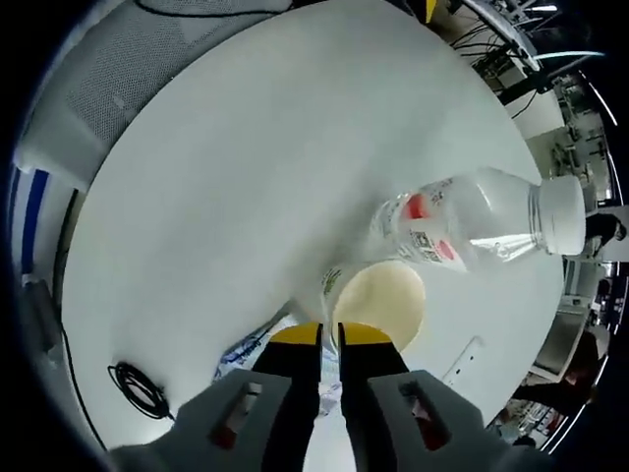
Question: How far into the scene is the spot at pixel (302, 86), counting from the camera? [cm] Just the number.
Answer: 18.9

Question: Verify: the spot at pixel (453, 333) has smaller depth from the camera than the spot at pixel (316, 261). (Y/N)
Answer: N.

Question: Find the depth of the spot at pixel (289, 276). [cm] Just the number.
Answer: 18.2

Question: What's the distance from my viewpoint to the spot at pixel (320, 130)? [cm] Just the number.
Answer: 19.1

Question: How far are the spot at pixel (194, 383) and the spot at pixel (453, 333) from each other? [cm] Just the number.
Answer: 33.7

